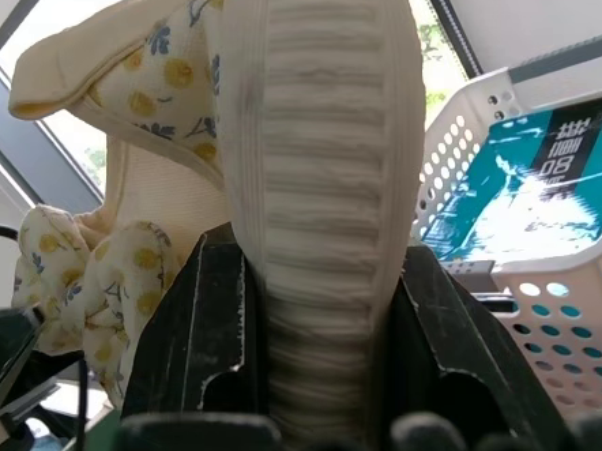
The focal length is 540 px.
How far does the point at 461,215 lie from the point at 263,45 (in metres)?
0.37

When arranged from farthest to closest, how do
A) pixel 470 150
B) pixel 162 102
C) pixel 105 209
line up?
pixel 470 150
pixel 105 209
pixel 162 102

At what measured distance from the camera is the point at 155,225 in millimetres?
118

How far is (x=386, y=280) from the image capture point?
0.227 ft

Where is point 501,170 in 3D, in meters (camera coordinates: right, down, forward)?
(0.158, -0.043, 0.435)

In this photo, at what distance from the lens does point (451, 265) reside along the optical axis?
0.961 ft

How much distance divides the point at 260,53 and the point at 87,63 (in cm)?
5.8

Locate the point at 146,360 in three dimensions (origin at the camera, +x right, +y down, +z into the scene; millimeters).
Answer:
(-18, 16, 61)

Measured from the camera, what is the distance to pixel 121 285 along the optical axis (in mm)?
115

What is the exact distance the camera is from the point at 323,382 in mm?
72

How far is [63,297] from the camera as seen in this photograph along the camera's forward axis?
13.0 centimetres

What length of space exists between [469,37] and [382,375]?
2.458 ft

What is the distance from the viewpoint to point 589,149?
1.281 feet

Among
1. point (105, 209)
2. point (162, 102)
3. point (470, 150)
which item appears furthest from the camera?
point (470, 150)

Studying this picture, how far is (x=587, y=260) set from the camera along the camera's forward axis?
0.24 m

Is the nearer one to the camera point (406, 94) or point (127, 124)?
point (406, 94)

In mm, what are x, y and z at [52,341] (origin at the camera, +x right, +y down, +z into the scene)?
(-63, 29, 133)

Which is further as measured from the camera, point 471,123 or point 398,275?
point 471,123

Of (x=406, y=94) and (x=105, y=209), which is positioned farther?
(x=105, y=209)

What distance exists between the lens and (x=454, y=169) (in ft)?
1.51

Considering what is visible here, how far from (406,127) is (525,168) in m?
0.39

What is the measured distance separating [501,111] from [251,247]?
47.1 cm

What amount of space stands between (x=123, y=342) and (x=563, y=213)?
0.31 m
